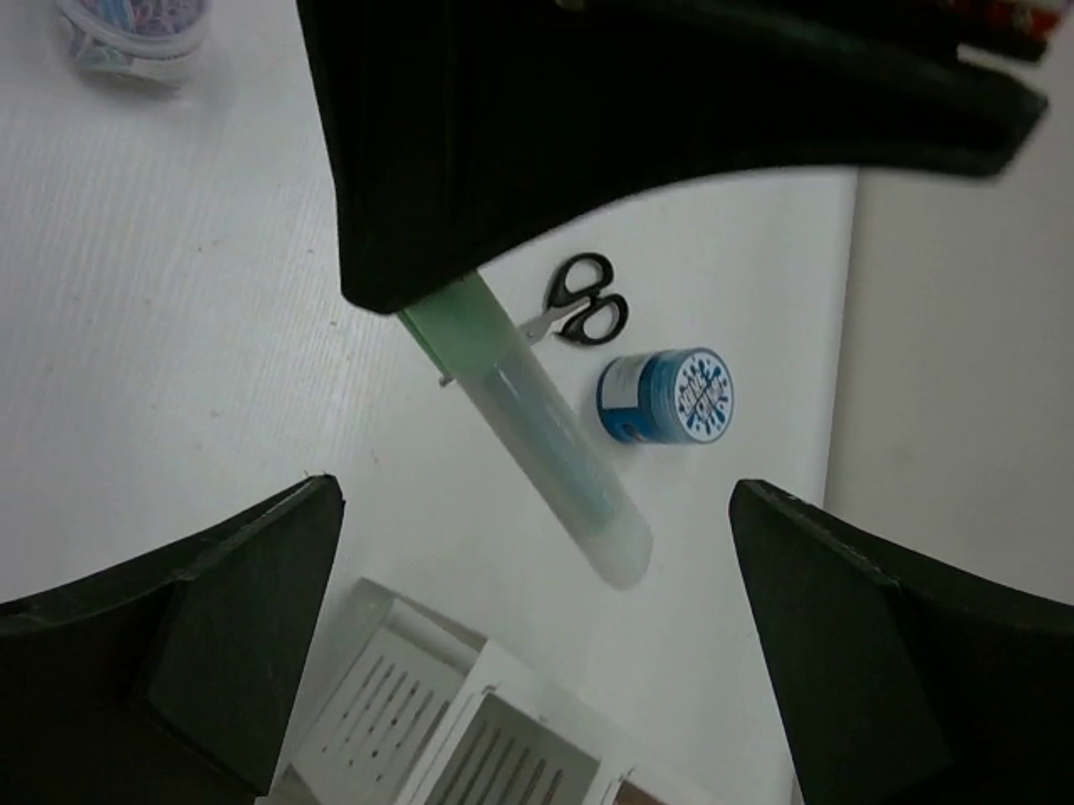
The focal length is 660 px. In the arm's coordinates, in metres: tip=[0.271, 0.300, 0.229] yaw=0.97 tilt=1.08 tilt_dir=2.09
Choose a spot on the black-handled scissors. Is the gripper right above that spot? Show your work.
Black-handled scissors: pixel (583, 301)
Spot straight below the gripper: (250, 468)
Gap right in the picture ≈ 0.214 m
Gap up in the picture ≈ 0.109 m
Picture right, in the arm's axes = (cos(yaw), sin(yaw)) = (cos(0.97), sin(0.97)) = (0.565, 0.825)
Picture up, in the arm's axes = (-sin(yaw), cos(yaw)) = (-0.825, 0.565)
Move = gap right · picture right + gap up · picture up = 0.214 · (0.565, 0.825) + 0.109 · (-0.825, 0.565) = (0.031, 0.238) m
New position = tip + move = (0.271, 0.300) + (0.031, 0.238) = (0.302, 0.538) m
Distance to move = √(0.031² + 0.238²) = 0.240 m
Lined up (within 0.02 m)? 0.240 ≥ 0.02, so no
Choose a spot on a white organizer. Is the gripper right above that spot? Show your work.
White organizer: pixel (433, 716)
Spot straight below the gripper: (250, 468)
Gap right in the picture ≈ 0.035 m
Gap up in the picture ≈ -0.091 m
Picture right, in the arm's axes = (cos(yaw), sin(yaw)) = (cos(0.97), sin(0.97)) = (0.565, 0.825)
Picture up, in the arm's axes = (-sin(yaw), cos(yaw)) = (-0.825, 0.565)
Move = gap right · picture right + gap up · picture up = 0.035 · (0.565, 0.825) + (-0.091) · (-0.825, 0.565) = (0.095, -0.023) m
New position = tip + move = (0.271, 0.300) + (0.095, -0.023) = (0.366, 0.277) m
Distance to move = √(0.095² + (-0.023)²) = 0.098 m
Lined up (within 0.02 m)? 0.098 ≥ 0.02, so no
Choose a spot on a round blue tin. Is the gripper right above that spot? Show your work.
Round blue tin: pixel (665, 398)
Spot straight below the gripper: (250, 468)
Gap right in the picture ≈ 0.232 m
Gap up in the picture ≈ 0.039 m
Picture right, in the arm's axes = (cos(yaw), sin(yaw)) = (cos(0.97), sin(0.97)) = (0.565, 0.825)
Picture up, in the arm's axes = (-sin(yaw), cos(yaw)) = (-0.825, 0.565)
Move = gap right · picture right + gap up · picture up = 0.232 · (0.565, 0.825) + 0.039 · (-0.825, 0.565) = (0.099, 0.213) m
New position = tip + move = (0.271, 0.300) + (0.099, 0.213) = (0.370, 0.513) m
Distance to move = √(0.099² + 0.213²) = 0.235 m
Lined up (within 0.02 m)? 0.235 ≥ 0.02, so no
